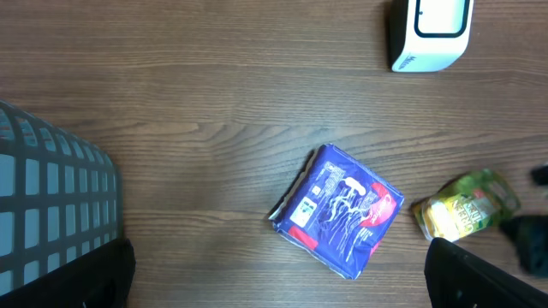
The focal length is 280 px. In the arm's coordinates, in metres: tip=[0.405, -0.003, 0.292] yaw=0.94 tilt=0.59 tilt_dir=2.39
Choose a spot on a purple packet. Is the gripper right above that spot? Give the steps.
Purple packet: at (334, 216)
Going straight down, the gripper lands at: (257, 207)
Offset right in the image ~ 0.091 m
Offset up in the image ~ -0.008 m
Image right, in the arm's axes = (cos(yaw), sin(yaw)) = (cos(0.94), sin(0.94)) = (0.590, 0.808)
Image up, in the arm's axes = (-sin(yaw), cos(yaw)) = (-0.808, 0.590)
Move = offset right * image right + offset up * image up = 0.091 * (0.590, 0.808) + (-0.008) * (-0.808, 0.590) = (0.060, 0.069) m
Goal = tip + move = (0.405, -0.003) + (0.060, 0.069) = (0.465, 0.066) m
Distance to move = sqrt(0.060**2 + 0.069**2) = 0.091 m
Lined up (within 0.02 m)? 0.091 >= 0.02, so no
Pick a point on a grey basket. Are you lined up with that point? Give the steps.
Grey basket: at (60, 174)
Going straight down, the gripper lands at: (257, 207)
Offset right in the image ~ -0.169 m
Offset up in the image ~ 0.033 m
Image right, in the arm's axes = (cos(yaw), sin(yaw)) = (cos(0.94), sin(0.94)) = (0.590, 0.808)
Image up, in the arm's axes = (-sin(yaw), cos(yaw)) = (-0.808, 0.590)
Move = offset right * image right + offset up * image up = -0.169 * (0.590, 0.808) + 0.033 * (-0.808, 0.590) = (-0.126, -0.117) m
Goal = tip + move = (0.405, -0.003) + (-0.126, -0.117) = (0.279, -0.120) m
Distance to move = sqrt((-0.126)**2 + (-0.117)**2) = 0.172 m
Lined up (within 0.02 m)? 0.172 >= 0.02, so no
